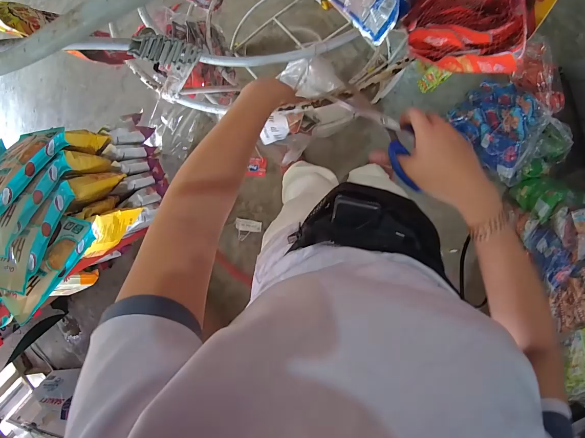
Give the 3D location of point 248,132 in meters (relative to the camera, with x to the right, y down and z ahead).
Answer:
(-0.052, -0.099, 0.352)

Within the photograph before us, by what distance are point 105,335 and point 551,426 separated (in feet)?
1.207

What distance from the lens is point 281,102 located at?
407 mm

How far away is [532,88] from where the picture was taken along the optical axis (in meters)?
0.865

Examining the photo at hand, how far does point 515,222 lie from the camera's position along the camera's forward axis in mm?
1046

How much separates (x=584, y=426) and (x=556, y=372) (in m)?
0.954

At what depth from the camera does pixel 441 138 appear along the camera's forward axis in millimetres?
303

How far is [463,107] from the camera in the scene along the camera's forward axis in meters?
1.088

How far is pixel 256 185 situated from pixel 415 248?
1.052 metres

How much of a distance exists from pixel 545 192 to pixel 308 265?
1126mm

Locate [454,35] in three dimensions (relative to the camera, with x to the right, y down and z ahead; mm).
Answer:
(156, -186, 244)

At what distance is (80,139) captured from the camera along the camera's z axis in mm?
710

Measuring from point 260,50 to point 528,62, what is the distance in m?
1.079

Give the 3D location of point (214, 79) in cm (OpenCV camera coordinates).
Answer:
(-20.7, -36.5, 74.8)

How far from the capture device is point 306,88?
101.5cm

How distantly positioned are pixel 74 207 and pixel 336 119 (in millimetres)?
726

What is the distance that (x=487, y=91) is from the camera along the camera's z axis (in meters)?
1.003

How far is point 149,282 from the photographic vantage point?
8.77 inches
